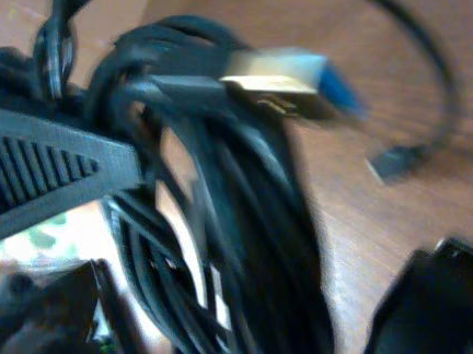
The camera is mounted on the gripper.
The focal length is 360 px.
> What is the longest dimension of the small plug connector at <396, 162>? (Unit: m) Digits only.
0.035
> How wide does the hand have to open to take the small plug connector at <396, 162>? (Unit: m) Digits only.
0.021
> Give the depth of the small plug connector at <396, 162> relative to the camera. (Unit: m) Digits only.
0.232
